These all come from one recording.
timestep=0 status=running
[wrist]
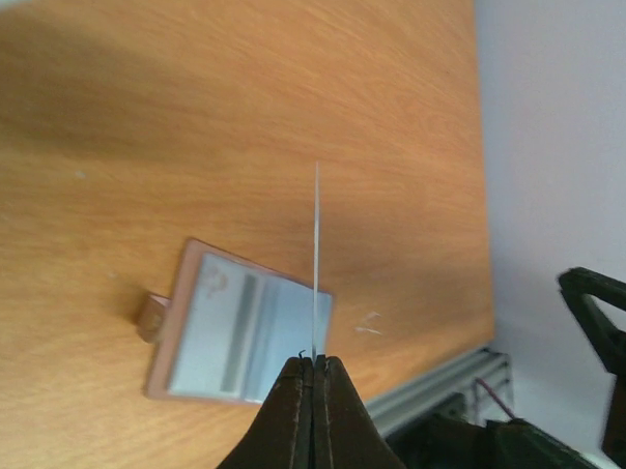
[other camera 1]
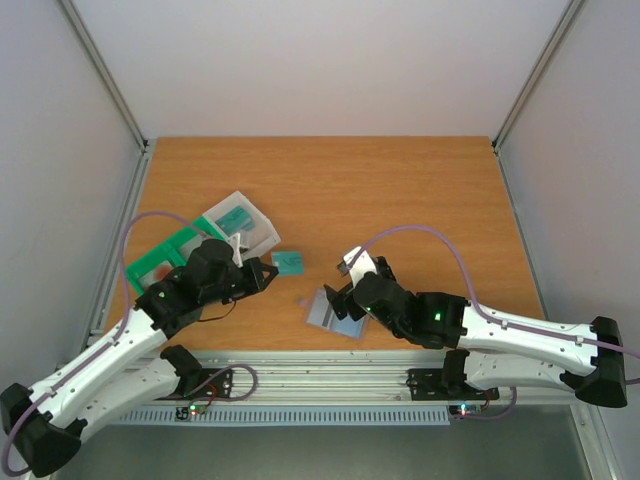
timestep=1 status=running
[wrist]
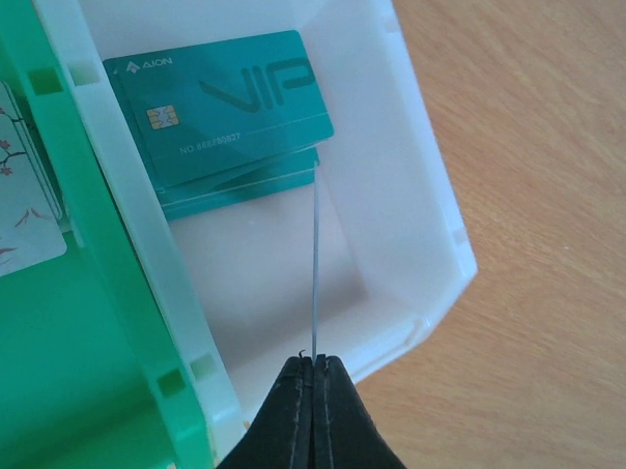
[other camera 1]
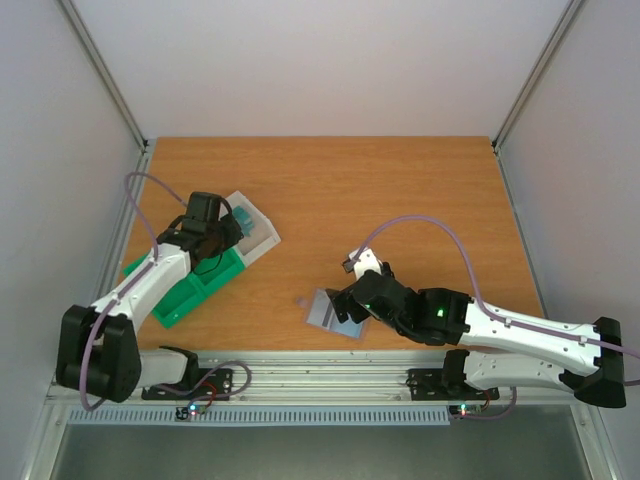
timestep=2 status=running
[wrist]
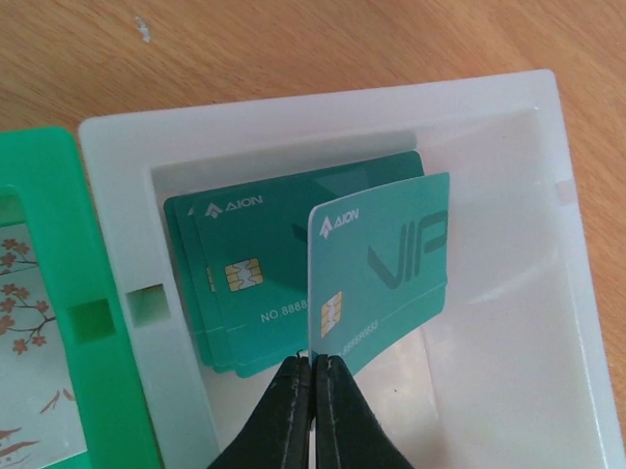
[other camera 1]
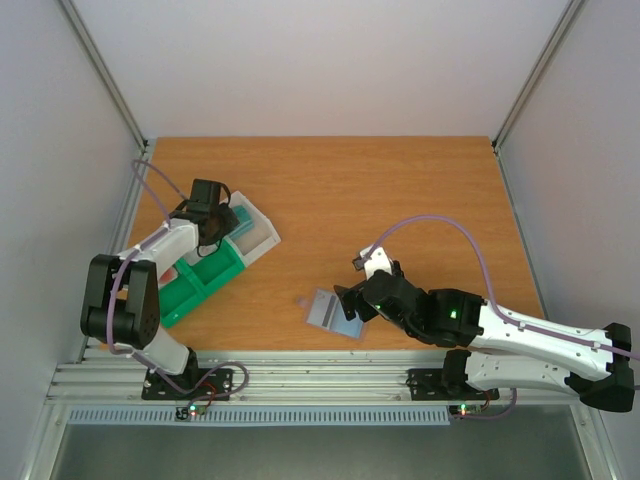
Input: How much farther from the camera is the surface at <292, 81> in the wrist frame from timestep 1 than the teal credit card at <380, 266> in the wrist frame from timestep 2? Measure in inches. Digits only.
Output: 2.6
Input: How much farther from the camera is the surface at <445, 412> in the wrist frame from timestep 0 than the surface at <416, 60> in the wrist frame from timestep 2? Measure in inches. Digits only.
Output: 12.7
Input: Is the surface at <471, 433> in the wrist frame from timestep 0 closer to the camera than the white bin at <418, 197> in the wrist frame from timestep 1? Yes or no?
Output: no
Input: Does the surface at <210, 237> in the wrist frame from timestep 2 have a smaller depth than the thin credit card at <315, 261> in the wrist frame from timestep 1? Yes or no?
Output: yes
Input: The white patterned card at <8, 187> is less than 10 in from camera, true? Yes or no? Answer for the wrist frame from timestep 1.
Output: yes
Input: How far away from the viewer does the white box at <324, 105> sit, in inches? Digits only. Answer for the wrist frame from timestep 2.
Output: 3.5
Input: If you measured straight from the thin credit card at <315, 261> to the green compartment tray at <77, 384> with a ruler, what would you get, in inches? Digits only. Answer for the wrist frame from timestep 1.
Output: 4.9
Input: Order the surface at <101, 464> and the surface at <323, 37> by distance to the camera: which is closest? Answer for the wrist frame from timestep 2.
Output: surface at <101, 464>
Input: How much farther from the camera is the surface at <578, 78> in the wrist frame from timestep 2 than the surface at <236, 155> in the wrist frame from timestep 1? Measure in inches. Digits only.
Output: 2.0
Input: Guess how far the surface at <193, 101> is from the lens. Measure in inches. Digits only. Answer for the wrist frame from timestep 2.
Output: 6.1
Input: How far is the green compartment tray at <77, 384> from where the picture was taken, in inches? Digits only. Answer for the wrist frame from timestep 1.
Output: 6.7
